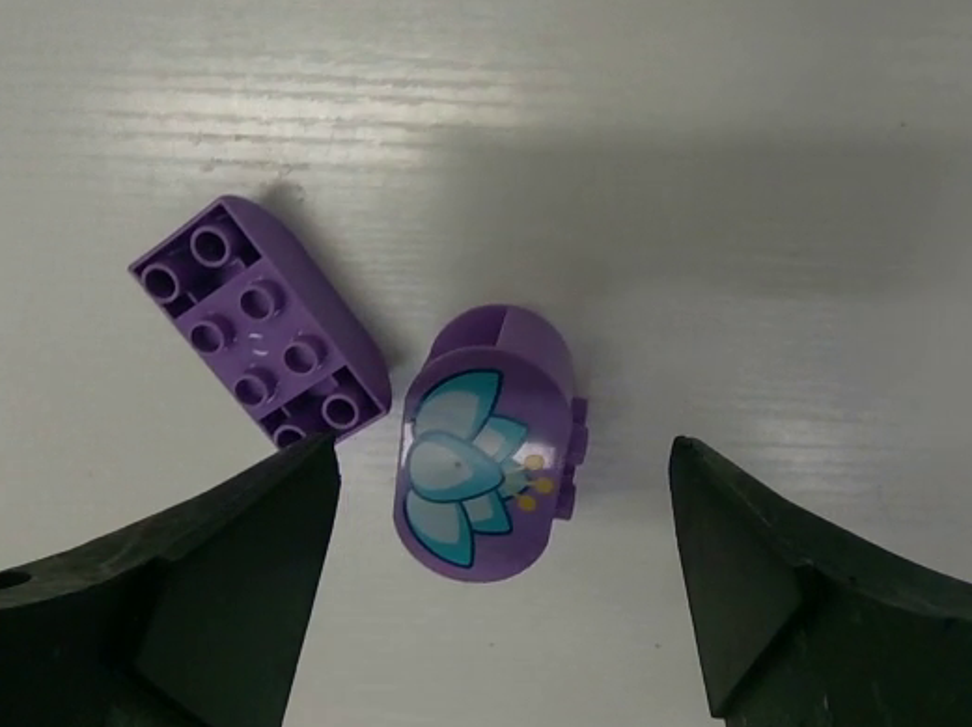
**Question:** am I lined up on the purple lego at (x=234, y=280) to within 3.5 cm
(yes/no)
**Answer:** no

**Question:** How far forward, along the gripper's axis, is the purple lego at (x=234, y=280) from the tips of the jaws? Tell me briefly.
**Answer:** Roughly 3.9 cm.

